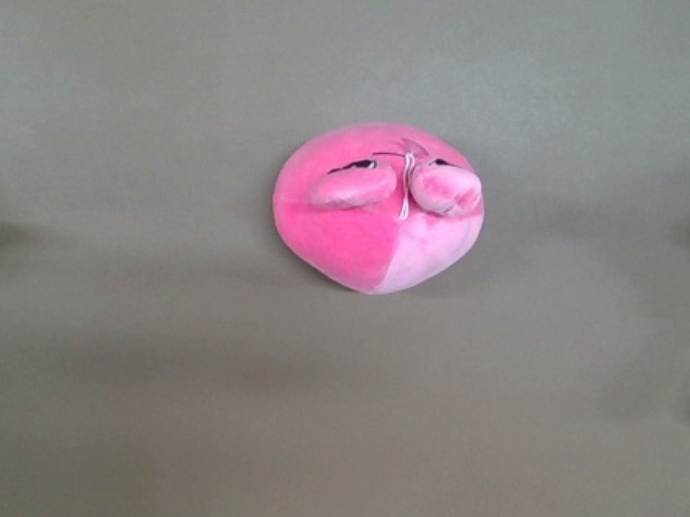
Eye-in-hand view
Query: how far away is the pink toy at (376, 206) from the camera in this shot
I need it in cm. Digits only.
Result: 46.5
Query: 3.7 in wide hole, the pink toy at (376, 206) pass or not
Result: no
